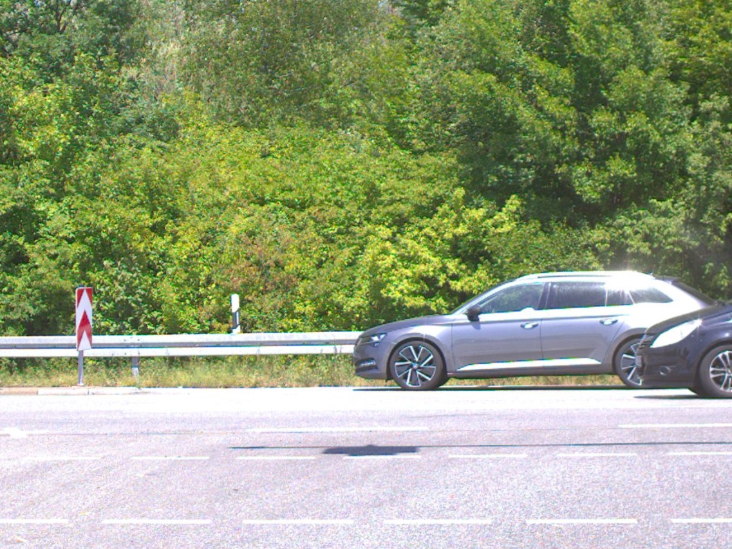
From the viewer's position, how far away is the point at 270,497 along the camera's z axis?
469 inches

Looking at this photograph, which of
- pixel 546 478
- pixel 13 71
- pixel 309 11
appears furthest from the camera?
pixel 309 11

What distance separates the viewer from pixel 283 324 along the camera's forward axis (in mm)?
33761

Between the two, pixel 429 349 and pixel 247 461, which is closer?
pixel 247 461

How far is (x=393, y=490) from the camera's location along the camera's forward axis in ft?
40.2

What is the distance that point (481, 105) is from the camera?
3299 cm

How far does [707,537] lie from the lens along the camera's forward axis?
10.3m

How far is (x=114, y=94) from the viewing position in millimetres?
39576

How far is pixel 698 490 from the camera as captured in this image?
39.9ft

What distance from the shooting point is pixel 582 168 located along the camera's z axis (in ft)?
107

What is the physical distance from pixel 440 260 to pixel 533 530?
22.7 m

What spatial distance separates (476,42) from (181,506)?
25.1 meters

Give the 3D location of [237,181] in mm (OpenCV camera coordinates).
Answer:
(-2164, -1553, 37117)

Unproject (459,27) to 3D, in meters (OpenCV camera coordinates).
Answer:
(1.49, -3.90, 35.07)

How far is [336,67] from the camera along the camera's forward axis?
149 ft

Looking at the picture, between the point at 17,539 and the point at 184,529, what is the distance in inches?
34.5

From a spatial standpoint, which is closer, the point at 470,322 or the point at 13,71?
the point at 470,322

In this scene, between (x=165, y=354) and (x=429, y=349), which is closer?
(x=429, y=349)

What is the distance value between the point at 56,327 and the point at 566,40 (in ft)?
35.9

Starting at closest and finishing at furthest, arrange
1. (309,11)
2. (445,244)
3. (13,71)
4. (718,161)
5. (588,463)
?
(588,463), (718,161), (445,244), (13,71), (309,11)

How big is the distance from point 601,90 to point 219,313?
6.83 metres

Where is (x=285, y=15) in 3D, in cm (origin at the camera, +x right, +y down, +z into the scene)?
(-158, -504, 4309)

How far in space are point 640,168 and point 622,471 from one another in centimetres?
1921
